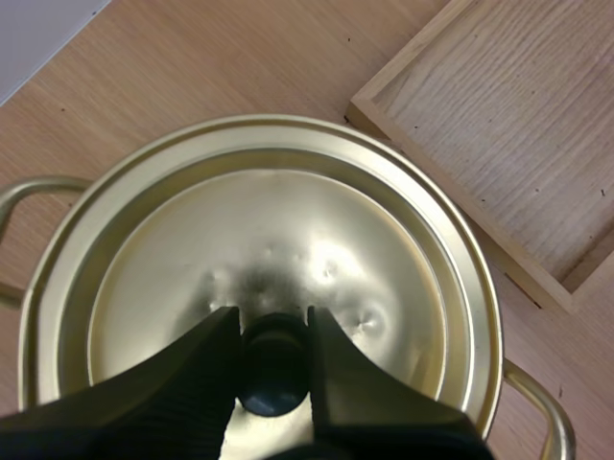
the knob located at (272, 379) camera range - 4.6 inches
the spot at (63, 102) or the spot at (460, 402) in front - The spot at (460, 402)
the lid located at (288, 240) depth value - 5.6 inches
the spot at (357, 329) camera distance - 5.6 inches
